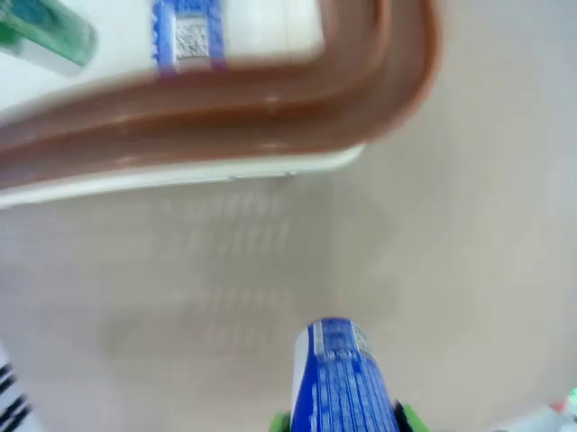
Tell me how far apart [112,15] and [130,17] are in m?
0.015

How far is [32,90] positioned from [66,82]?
34 mm

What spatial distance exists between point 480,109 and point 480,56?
0.159ft

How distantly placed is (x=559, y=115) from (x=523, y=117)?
66 mm

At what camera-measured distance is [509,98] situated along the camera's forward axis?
0.242 metres

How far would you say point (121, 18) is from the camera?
0.566ft

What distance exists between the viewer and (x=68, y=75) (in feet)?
0.594

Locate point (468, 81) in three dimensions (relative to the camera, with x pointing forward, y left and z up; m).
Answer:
(0.231, -0.153, 0.119)

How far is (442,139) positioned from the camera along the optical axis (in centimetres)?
25.0

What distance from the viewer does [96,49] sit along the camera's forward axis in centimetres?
17.9

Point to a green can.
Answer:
(45, 34)

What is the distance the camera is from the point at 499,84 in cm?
23.4

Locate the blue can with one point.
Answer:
[342,379]

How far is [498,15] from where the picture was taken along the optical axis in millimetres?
203

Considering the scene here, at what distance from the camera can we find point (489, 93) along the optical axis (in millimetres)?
238

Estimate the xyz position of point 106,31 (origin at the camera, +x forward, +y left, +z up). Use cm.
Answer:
(17.5, 12.6, 13.2)
